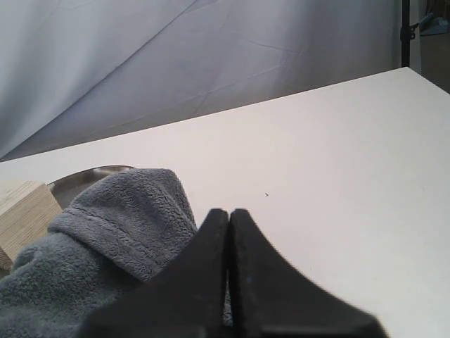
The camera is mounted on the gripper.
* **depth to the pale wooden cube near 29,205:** 32.6 cm
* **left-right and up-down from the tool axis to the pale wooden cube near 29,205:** Left by 18.1 cm, down by 8.5 cm
